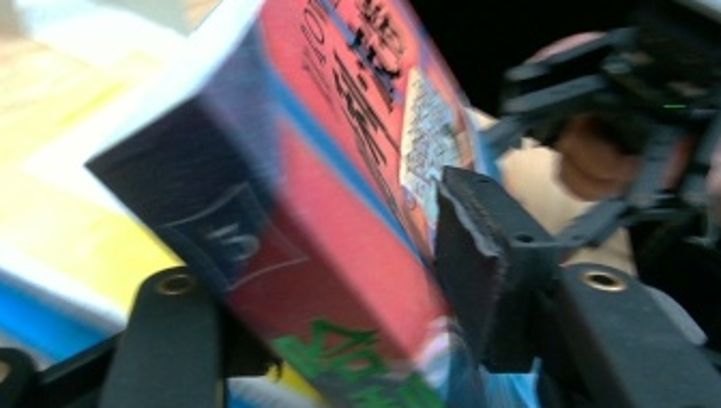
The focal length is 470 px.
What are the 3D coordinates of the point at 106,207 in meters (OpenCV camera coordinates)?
(-0.097, 0.001, 0.171)

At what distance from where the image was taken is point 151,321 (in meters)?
0.066

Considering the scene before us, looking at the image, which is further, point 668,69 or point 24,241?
point 668,69

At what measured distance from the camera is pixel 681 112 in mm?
235

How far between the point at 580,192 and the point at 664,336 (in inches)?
9.62

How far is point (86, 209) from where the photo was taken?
16.8cm

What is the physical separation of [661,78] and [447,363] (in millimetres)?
226

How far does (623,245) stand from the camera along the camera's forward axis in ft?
1.318

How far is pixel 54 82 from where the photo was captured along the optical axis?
28.4 cm

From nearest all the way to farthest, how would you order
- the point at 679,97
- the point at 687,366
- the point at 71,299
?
the point at 687,366
the point at 71,299
the point at 679,97

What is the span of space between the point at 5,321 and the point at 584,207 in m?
0.428

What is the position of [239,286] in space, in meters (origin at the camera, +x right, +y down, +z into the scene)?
(-0.019, 0.013, 0.070)

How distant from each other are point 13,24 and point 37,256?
25.3 cm

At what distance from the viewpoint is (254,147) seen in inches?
2.35

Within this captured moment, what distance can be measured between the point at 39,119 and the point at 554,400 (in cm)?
21.4

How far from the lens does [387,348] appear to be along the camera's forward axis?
0.248ft

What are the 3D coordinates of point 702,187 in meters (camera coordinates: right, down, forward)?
(0.154, -0.007, 0.218)

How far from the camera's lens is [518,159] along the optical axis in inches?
17.75

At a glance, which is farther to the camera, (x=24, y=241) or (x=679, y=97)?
(x=679, y=97)

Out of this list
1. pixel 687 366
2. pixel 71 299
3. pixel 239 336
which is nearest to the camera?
pixel 687 366

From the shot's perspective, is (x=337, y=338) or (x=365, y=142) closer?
(x=337, y=338)

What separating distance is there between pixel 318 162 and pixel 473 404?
0.184ft

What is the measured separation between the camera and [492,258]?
0.080 metres
